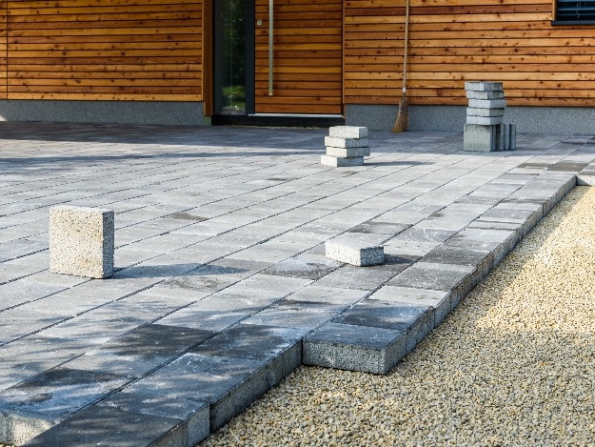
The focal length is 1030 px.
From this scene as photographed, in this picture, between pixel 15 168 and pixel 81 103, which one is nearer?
pixel 15 168

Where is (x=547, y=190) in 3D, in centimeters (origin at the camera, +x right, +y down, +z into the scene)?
(189, -25, 777)

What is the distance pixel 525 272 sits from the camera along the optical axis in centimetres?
529

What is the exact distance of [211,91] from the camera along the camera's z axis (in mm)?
16125

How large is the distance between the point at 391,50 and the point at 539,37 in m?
2.06

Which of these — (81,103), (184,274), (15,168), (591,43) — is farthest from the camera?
(81,103)

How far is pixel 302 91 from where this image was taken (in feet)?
51.2

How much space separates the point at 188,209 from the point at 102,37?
1060 cm

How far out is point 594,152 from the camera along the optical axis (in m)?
11.2

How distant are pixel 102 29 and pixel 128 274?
12683 mm

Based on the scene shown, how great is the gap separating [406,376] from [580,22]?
11.2 metres

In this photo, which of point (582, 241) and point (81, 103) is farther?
point (81, 103)

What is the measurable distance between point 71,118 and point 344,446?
14.8m

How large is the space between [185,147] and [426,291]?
25.9 feet

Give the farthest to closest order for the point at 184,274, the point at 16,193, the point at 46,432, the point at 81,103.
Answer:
1. the point at 81,103
2. the point at 16,193
3. the point at 184,274
4. the point at 46,432

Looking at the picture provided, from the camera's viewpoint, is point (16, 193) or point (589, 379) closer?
point (589, 379)

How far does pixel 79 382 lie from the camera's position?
9.88ft

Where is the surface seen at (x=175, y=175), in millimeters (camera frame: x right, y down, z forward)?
(-1037, -405, 8730)

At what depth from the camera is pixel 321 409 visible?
317 cm

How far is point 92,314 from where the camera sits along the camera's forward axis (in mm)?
3794

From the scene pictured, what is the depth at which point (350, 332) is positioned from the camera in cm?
364

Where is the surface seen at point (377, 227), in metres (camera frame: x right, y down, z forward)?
(0.47, 0.02, 6.01)

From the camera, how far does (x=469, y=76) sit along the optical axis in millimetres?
14305
